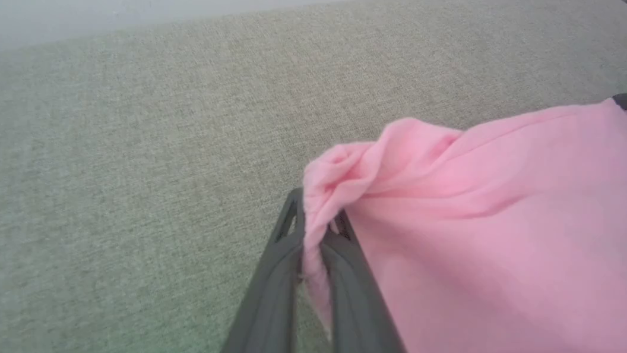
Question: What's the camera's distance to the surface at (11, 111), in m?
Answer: Close to 0.139 m.

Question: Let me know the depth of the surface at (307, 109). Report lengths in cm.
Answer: Its depth is about 15.5 cm.

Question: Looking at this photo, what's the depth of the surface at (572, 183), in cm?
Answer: Looks like 14.6 cm.

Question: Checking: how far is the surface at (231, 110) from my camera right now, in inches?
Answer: Somewhere near 5.9 in.

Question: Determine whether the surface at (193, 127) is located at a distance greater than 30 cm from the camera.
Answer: No.

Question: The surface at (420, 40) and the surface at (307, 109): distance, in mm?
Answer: Close to 113 mm.

